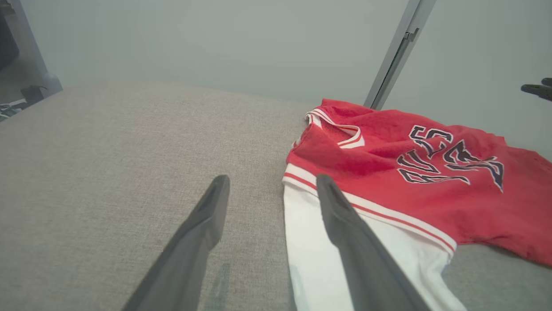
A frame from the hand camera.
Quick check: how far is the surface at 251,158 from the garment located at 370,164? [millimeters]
approximately 121 millimeters
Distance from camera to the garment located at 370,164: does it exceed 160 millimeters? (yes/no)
yes
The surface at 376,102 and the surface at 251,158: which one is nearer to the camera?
the surface at 251,158
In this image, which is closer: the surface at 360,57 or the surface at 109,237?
the surface at 109,237
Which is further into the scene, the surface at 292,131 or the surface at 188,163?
the surface at 292,131
